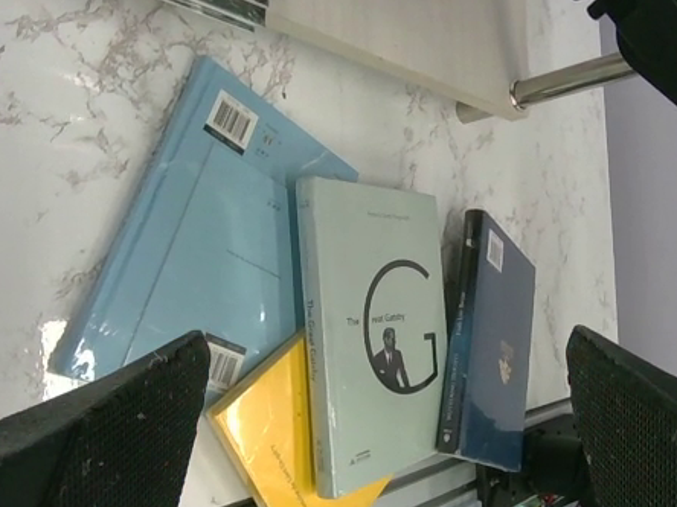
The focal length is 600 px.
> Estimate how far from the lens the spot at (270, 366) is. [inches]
15.5 in or so.
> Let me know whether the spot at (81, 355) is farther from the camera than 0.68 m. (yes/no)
No
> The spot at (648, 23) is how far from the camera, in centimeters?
Its depth is about 31.1 cm.
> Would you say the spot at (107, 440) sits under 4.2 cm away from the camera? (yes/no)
No
